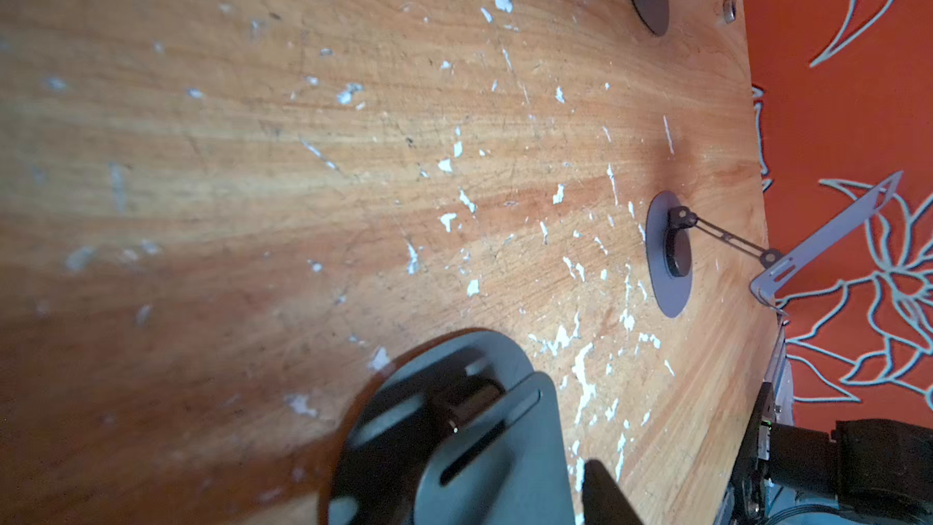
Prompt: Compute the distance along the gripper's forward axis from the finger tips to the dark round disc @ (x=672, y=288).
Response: 156 millimeters

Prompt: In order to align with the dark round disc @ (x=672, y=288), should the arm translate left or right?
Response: right

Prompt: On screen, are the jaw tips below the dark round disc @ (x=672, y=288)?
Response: yes

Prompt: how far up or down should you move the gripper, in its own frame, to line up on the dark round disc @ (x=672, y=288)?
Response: down 29 millimeters

